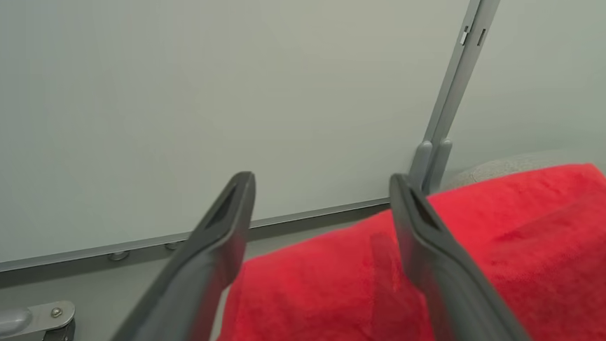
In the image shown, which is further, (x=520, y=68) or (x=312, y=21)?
(x=520, y=68)

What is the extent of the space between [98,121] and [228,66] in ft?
0.668

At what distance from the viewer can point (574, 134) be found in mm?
1048

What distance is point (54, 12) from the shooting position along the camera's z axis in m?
0.403

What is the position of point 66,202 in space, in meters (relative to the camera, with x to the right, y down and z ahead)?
(-0.371, 0.049, 0.539)

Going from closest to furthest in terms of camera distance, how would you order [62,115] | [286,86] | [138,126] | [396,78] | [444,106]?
[62,115], [138,126], [286,86], [396,78], [444,106]

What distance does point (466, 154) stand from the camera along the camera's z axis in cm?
88.6

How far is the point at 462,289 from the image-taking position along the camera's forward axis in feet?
0.230

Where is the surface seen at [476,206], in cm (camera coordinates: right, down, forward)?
(6.6, 1.4, 12.9)

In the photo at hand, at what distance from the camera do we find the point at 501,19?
0.678 m

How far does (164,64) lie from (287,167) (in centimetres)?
29.1

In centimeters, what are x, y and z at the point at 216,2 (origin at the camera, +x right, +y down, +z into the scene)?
(-11.8, -23.2, 46.7)

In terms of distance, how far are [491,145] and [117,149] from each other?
34.73 inches

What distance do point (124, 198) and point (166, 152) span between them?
10.9 centimetres

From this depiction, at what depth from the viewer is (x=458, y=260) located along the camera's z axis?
0.076 meters

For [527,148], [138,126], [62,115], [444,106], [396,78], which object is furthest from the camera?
[527,148]

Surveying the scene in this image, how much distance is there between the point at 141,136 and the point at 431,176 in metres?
0.666

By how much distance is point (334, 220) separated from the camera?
85.9 centimetres

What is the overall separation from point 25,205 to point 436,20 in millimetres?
758

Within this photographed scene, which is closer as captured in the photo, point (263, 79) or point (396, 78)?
point (263, 79)

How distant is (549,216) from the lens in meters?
0.118

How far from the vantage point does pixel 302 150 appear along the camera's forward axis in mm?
667

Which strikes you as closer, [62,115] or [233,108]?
[62,115]
